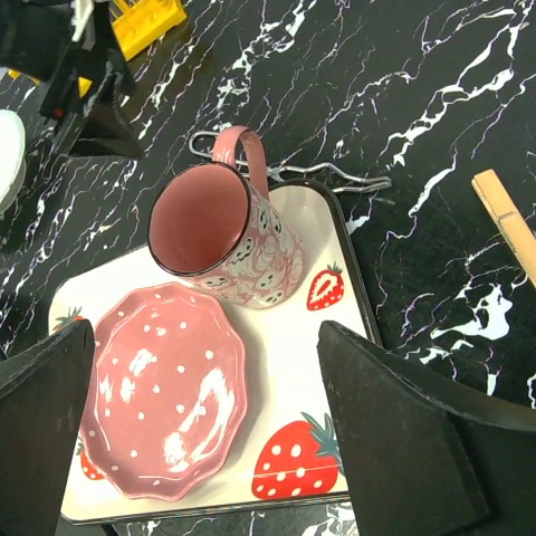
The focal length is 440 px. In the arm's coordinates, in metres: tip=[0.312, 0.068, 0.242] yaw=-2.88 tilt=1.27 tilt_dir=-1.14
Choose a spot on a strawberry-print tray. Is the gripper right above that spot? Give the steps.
Strawberry-print tray: pixel (284, 460)
Where the gripper would land: (350, 387)
Gap right in the image ≈ -0.059 m
Gap up in the image ≈ -0.053 m
Image right, in the arm's axes = (cos(yaw), sin(yaw)) = (cos(-2.88), sin(-2.88)) = (-0.966, -0.259)
Image up, in the arm's axes = (-sin(yaw), cos(yaw)) = (0.259, -0.966)
Move = gap right · image right + gap up · image up = -0.059 · (-0.966, -0.259) + (-0.053) · (0.259, -0.966) = (0.043, 0.066) m
Target = tip + move = (0.312, 0.068) + (0.043, 0.066) = (0.355, 0.134) m
Distance to move = √(0.043² + 0.066²) = 0.079 m
Lined up (within 0.02 m)? 0.079 ≥ 0.02, so no
